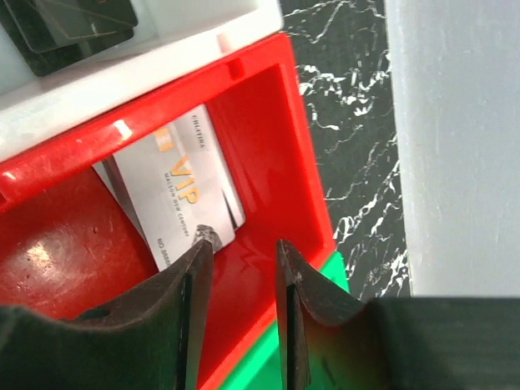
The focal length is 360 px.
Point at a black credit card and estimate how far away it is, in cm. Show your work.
Position in the image: (57, 22)
Edges: (17, 26), (135, 26)
Size in pixels = 135 - 17 = 118 px
True size ~ 5.0 cm
Depth = focal length * true size / size in pixels = 360 * 5.0 / 118 = 15.3 cm
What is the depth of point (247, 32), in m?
0.14
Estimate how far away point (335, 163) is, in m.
0.34
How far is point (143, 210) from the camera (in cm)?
18.3
